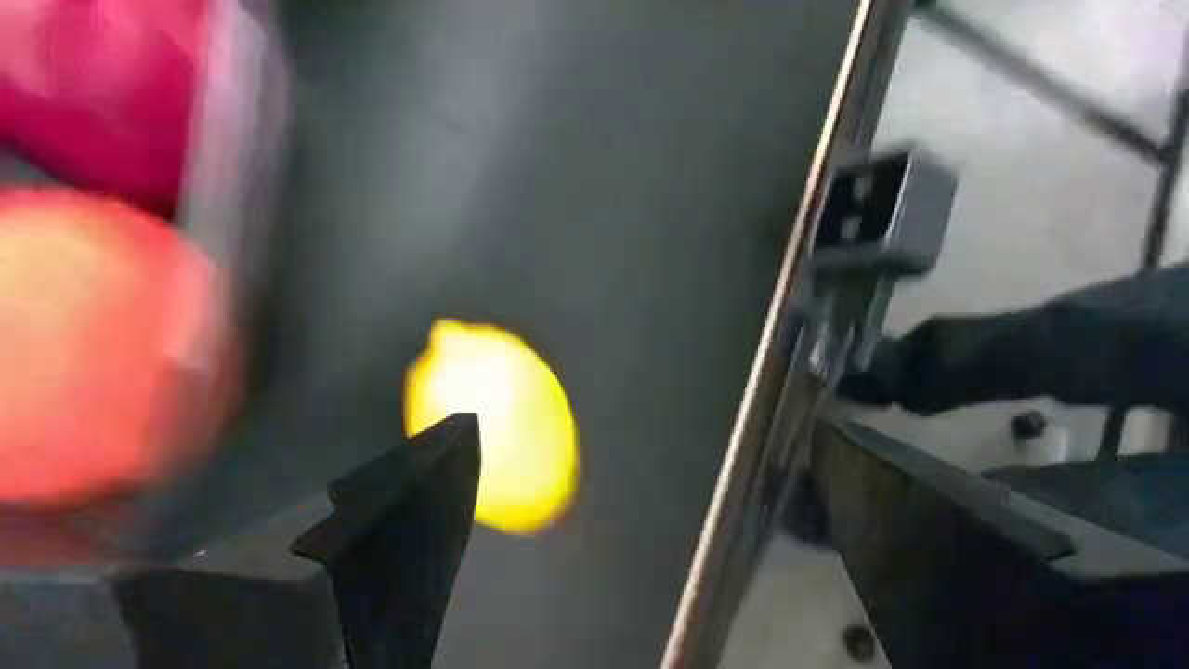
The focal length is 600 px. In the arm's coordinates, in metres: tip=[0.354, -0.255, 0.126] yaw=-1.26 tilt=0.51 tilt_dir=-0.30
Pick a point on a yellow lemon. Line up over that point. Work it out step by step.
Yellow lemon: at (476, 372)
Where the gripper would land: (548, 415)
Offset right in the image: about -0.023 m
Offset up in the image: about 0.014 m
Image right, in the arm's axes = (cos(yaw), sin(yaw)) = (cos(-1.26), sin(-1.26)) = (0.306, -0.952)
Image up, in the arm's axes = (-sin(yaw), cos(yaw)) = (0.952, 0.306)
Move = offset right * image right + offset up * image up = -0.023 * (0.306, -0.952) + 0.014 * (0.952, 0.306) = (0.006, 0.026) m
New position = tip + move = (0.354, -0.255) + (0.006, 0.026) = (0.360, -0.229) m
Distance to move = sqrt(0.006^2 + 0.026^2) = 0.027 m
Lined up to begin with (within 0.02 m)? 0.027 >= 0.02, so no
